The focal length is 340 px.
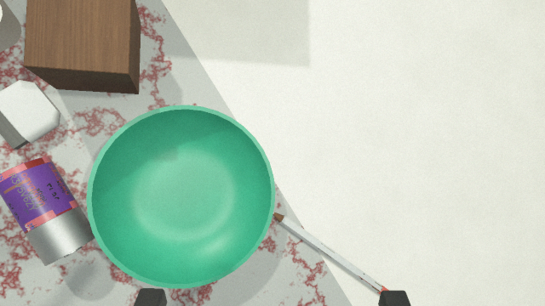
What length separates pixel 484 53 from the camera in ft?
1.128

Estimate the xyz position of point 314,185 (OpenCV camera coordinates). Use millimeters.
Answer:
(35, 27, 288)

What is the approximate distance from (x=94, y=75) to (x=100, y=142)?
59 millimetres

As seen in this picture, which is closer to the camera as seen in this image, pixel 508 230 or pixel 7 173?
pixel 7 173

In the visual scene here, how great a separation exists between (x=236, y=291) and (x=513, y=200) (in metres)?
0.284

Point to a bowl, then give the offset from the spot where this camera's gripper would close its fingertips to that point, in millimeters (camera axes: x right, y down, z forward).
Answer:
(180, 196), offset (-68, -20, 128)

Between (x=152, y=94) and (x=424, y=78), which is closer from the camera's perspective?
(x=152, y=94)

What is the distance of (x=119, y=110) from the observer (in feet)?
0.823

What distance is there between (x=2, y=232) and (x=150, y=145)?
109 millimetres

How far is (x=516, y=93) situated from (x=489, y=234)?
14.6 cm

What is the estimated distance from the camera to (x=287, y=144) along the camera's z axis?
28.4cm

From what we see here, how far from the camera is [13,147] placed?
0.224 m

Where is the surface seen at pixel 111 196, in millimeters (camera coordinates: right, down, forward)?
(-110, 30, 234)

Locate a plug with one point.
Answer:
(25, 114)

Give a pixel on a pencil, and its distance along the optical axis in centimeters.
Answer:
(329, 252), 28.0 centimeters

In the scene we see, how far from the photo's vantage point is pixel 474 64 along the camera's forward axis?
0.340 m

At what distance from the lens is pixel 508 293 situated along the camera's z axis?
334 mm

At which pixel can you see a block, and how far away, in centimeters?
(84,44), 19.8 centimeters

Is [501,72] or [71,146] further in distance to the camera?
[501,72]

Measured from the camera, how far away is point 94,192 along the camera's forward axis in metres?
0.221

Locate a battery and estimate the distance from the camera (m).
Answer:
[45,209], 0.206 m

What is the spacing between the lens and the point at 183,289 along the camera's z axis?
255 mm
